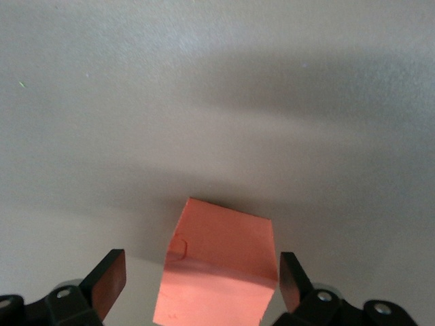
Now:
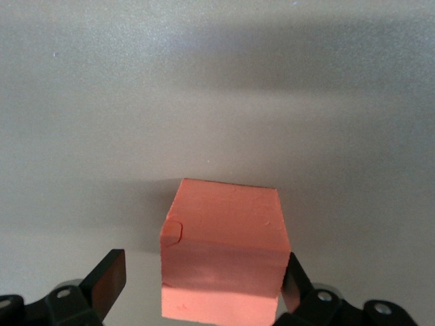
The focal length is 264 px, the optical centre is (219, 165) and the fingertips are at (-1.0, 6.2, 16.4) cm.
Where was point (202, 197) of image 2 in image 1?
[205, 218]
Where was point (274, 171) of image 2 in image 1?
[271, 200]
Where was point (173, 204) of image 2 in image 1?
[179, 222]
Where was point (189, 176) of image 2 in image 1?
[194, 195]
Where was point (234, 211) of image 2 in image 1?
[232, 236]
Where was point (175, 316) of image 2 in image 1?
[164, 323]
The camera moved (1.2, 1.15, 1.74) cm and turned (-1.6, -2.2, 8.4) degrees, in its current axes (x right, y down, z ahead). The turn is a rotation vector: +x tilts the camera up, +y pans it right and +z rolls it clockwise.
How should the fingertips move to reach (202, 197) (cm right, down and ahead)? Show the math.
In image 1: (205, 218)
Lens distortion: small
Without the rotation = (205, 218) rotated by (1.6, 2.2, -8.4) degrees = (222, 211)
Shift in x = 222 - 202 = 20 px
Pixels from centre = 222 - 219 = 3 px
Depth = (focal length * move right - pixels from centre * move ahead) / shift = (264 * 1.2 - 3 * 1.74) / 20 = (316.8 - 5.22) / 20 = 311.58 / 20 = 15.6 cm
Right of the camera = (x - centre x) * depth / focal length = (202 - 219) * 15.6 / 264 = -1.0 cm
Down from the camera = (y - centre y) * depth / focal length = (197 - 165) * 15.6 / 264 = 1.9 cm
From the fingertips = (right, down, depth) - fingertips = (-1.0, 1.9, 15.6) - (-1.0, 6.2, 16.4) = (0.0, -4.3, -0.8) cm
Is that point where the fingertips would close? no
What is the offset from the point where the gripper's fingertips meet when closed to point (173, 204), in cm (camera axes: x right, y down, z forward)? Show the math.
In image 1: (179, 222)
Lens distortion: small
Without the rotation = (179, 222) rotated by (1.6, 2.2, -8.4) degrees = (198, 219)
Shift in x = 198 - 173 = 25 px
Pixels from centre = 198 - 219 = -21 px
Depth = (focal length * move right - pixels from centre * move ahead) / shift = (264 * 1.2 - (-21) * 1.74) / 25 = (316.8 - (-36.54)) / 25 = 353.34 / 25 = 14.1 cm
Right of the camera = (x - centre x) * depth / focal length = (173 - 219) * 14.1 / 264 = -2.5 cm
Down from the camera = (y - centre y) * depth / focal length = (204 - 165) * 14.1 / 264 = 2.1 cm
From the fingertips = (right, down, depth) - fingertips = (-2.5, 2.1, 14.1) - (-1.0, 6.2, 16.4) = (-1.5, -4.1, -2.3) cm
Is that point where the fingertips would close? no
